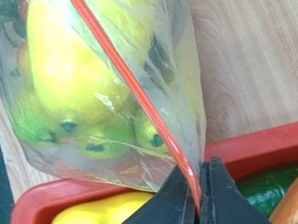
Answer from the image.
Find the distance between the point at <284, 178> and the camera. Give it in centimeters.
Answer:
27.9 centimeters
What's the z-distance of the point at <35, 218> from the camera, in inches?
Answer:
10.2 inches
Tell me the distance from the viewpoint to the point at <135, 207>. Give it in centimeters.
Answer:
24.5 centimeters
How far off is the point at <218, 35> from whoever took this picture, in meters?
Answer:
0.352 meters
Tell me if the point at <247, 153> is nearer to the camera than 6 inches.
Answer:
no
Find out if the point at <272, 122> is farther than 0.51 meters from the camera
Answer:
no
